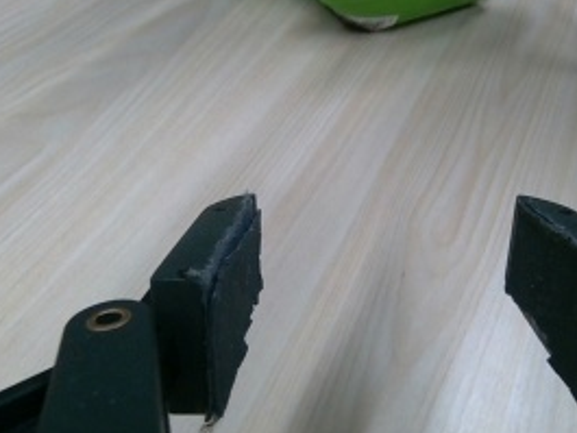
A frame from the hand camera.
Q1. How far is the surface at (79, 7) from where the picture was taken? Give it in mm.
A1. Approximately 253 mm.

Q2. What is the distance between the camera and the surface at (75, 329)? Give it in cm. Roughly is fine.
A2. The depth is 7 cm.

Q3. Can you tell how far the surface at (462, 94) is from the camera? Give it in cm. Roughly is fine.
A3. The camera is 23 cm from the surface at (462, 94).

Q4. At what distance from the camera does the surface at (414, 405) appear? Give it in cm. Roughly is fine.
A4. Around 15 cm.

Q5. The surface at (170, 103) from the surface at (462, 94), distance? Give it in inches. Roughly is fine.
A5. Straight line: 6 in.

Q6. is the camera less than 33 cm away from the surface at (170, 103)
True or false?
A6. true

